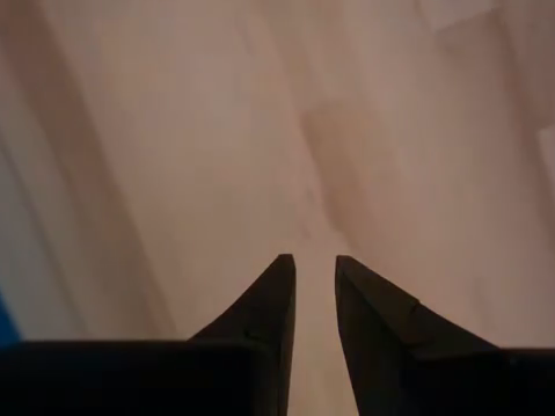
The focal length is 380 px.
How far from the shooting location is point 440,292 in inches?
9.20

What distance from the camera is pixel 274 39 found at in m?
0.214

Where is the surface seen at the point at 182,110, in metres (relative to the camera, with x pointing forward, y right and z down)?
(0.214, -0.053, -0.055)

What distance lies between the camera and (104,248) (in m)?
0.217

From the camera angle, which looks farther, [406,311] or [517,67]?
[517,67]

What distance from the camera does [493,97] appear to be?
22.6 cm

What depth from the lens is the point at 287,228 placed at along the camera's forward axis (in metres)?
0.224

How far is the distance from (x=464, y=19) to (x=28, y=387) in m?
0.264

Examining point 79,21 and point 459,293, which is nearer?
point 79,21

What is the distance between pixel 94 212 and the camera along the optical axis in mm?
215

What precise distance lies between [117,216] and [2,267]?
69mm

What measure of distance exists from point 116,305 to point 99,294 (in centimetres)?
1.1

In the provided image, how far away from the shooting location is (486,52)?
0.733 feet

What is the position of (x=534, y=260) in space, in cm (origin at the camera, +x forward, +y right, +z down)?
(23.7, 16.8, 3.4)

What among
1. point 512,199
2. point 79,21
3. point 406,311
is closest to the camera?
point 406,311

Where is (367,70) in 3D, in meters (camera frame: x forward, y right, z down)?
(0.219, 0.053, -0.081)

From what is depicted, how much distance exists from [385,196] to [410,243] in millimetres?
34

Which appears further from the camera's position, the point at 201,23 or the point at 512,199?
the point at 512,199

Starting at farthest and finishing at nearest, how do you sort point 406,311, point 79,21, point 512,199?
point 512,199, point 79,21, point 406,311

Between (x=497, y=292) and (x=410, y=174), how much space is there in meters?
0.098

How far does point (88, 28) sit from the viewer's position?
0.680 ft

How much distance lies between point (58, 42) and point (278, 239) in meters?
0.163

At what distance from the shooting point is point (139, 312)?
22.1 cm
